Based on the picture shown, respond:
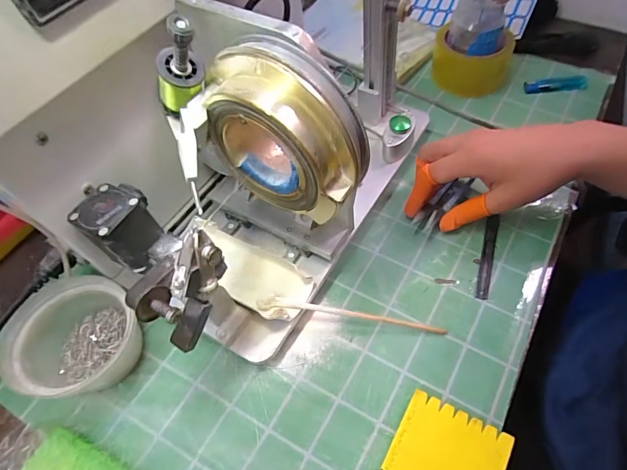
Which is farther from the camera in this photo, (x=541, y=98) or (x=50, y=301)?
(x=541, y=98)

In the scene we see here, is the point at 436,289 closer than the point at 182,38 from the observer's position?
No

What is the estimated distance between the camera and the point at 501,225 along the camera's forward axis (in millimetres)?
388

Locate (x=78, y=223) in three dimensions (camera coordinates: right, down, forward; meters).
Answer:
(-0.172, -0.007, 0.309)

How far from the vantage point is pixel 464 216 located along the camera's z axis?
36.9 cm

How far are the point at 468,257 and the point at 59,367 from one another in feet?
1.262

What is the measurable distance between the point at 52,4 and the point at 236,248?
0.212m

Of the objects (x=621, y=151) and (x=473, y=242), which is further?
(x=473, y=242)

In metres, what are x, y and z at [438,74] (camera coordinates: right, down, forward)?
(0.171, -0.214, 0.526)

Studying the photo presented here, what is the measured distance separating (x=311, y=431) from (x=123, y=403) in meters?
0.163

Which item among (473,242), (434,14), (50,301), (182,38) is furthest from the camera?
(434,14)

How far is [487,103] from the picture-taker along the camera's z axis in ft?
1.632

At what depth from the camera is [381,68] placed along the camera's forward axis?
422 mm

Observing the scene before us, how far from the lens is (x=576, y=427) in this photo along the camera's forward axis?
0.308 meters

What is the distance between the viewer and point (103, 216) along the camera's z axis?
308mm

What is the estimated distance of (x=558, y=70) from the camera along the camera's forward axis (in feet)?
1.695

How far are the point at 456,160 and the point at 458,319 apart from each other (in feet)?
0.485

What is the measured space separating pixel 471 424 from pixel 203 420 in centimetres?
21.7

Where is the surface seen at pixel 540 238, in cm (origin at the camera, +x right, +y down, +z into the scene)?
(23.7, 0.4, 37.8)

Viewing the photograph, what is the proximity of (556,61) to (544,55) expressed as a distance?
0.019 m

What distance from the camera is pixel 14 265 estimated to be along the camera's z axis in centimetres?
43.0

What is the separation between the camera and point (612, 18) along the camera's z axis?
1.783ft

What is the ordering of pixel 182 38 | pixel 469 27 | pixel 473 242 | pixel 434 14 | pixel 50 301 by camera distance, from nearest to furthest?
pixel 182 38 < pixel 50 301 < pixel 473 242 < pixel 469 27 < pixel 434 14
